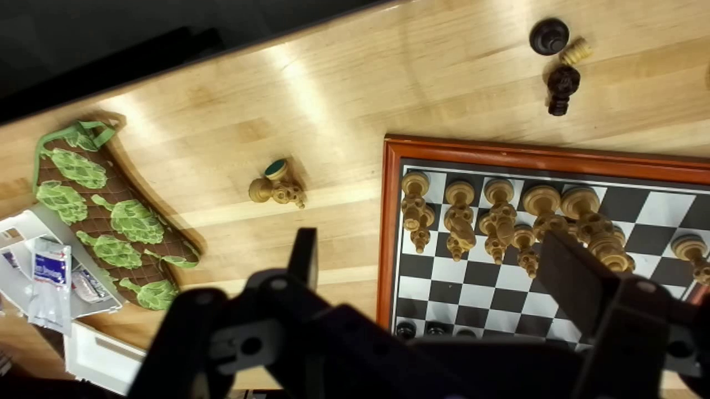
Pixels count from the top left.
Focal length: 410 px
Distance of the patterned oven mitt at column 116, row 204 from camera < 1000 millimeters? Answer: yep
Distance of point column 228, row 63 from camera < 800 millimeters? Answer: yep
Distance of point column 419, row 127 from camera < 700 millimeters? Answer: yep
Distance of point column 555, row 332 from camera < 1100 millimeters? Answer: yep
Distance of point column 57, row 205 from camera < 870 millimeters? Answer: yep
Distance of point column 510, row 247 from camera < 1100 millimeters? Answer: yep
